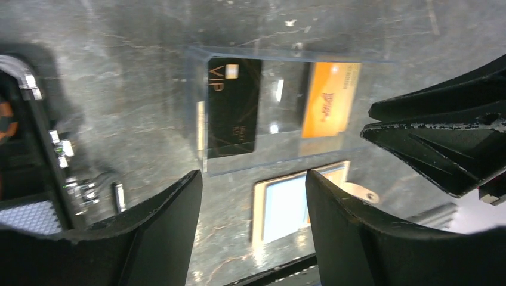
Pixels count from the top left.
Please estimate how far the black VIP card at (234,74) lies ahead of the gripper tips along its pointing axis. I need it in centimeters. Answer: 9.3 centimeters
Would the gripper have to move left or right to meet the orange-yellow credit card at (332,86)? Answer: right
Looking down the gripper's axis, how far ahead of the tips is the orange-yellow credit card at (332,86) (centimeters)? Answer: 13.8 centimeters
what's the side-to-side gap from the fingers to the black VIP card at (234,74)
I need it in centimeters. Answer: 1.5 centimeters left
